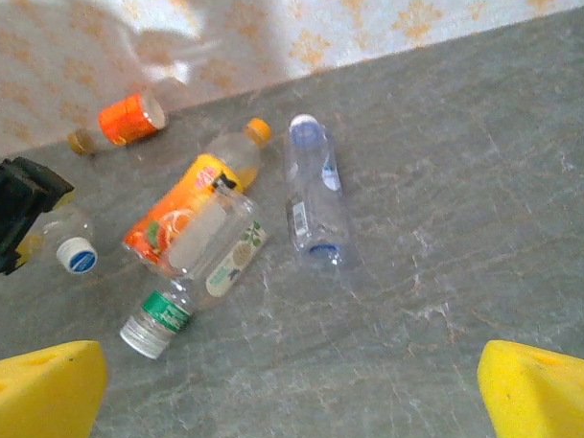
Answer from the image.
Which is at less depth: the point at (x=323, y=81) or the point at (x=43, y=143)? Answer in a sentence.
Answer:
Of the point at (x=43, y=143) and the point at (x=323, y=81), the one nearer the lens is the point at (x=323, y=81).
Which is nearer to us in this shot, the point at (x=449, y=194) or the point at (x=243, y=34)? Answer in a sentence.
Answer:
Between the point at (x=449, y=194) and the point at (x=243, y=34), the lens is nearest to the point at (x=449, y=194).
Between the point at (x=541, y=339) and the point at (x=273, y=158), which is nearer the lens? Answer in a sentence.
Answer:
Of the point at (x=541, y=339) and the point at (x=273, y=158), the one nearer the lens is the point at (x=541, y=339).
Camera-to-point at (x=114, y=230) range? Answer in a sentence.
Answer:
The distance between the lens and the point at (x=114, y=230) is 47.5cm.
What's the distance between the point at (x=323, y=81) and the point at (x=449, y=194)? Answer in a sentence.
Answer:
The estimated distance from the point at (x=449, y=194) to the point at (x=323, y=81) is 26.3cm.
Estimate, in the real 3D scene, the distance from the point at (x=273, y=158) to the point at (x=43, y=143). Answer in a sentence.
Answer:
The distance from the point at (x=273, y=158) to the point at (x=43, y=143) is 51.4cm.
